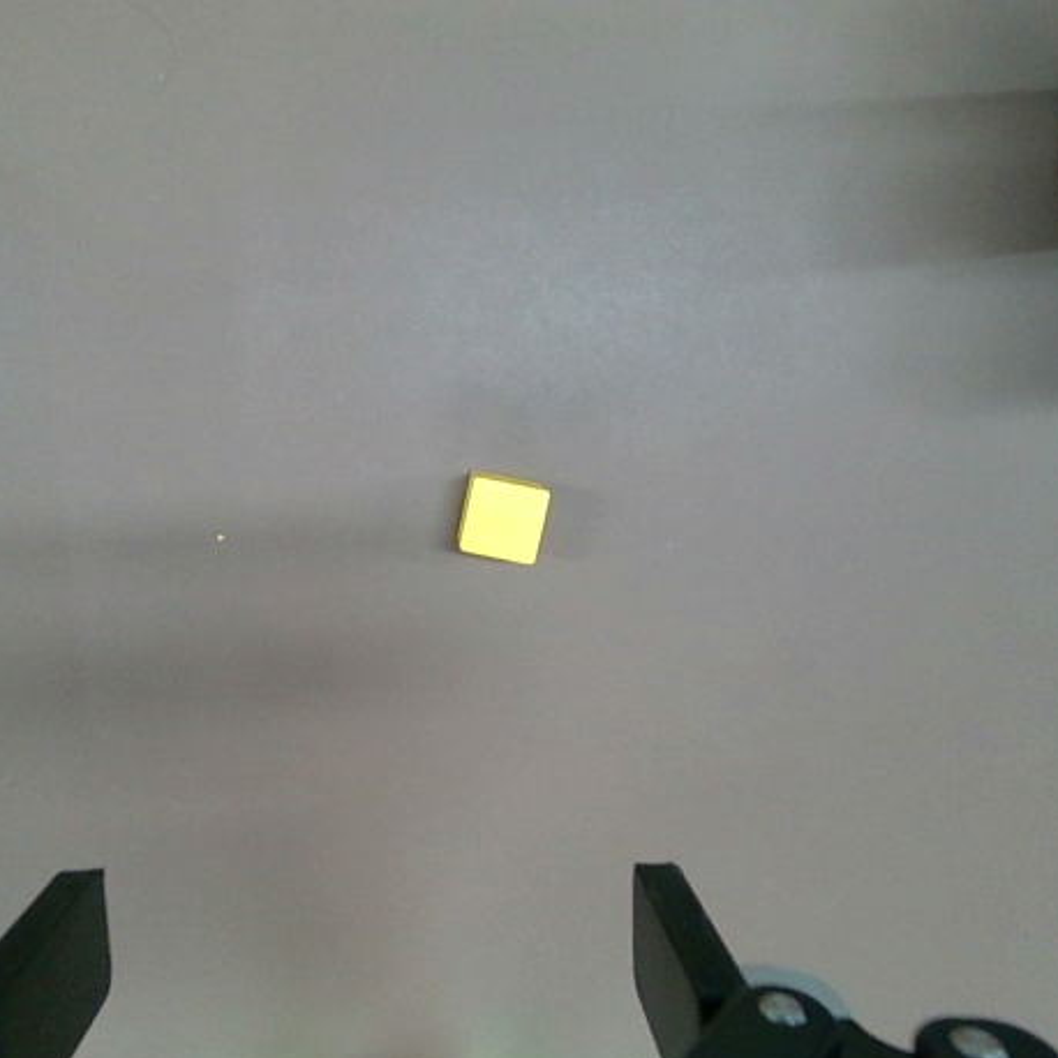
What's the block's width, in centimetres? Just the number.
Answer:
5.6
Give me the depth of the block. [centimetres] Just the number.
Answer:
57.0
